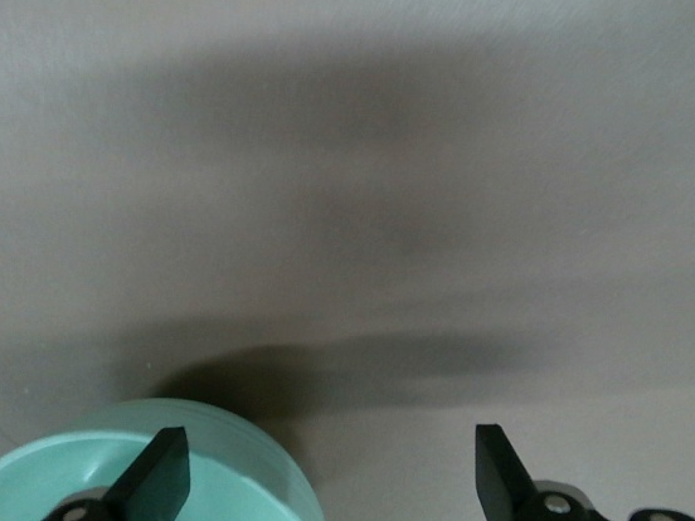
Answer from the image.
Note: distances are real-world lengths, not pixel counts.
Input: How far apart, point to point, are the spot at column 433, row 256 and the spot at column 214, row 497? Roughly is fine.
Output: 14 centimetres
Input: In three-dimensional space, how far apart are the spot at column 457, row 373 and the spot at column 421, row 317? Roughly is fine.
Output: 3 centimetres
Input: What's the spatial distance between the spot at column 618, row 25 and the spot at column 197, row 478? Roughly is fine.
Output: 22 centimetres
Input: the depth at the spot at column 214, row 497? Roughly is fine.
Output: 21 centimetres
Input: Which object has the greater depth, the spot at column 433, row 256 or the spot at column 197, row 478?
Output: the spot at column 197, row 478
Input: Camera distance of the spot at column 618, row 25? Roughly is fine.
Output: 13 centimetres
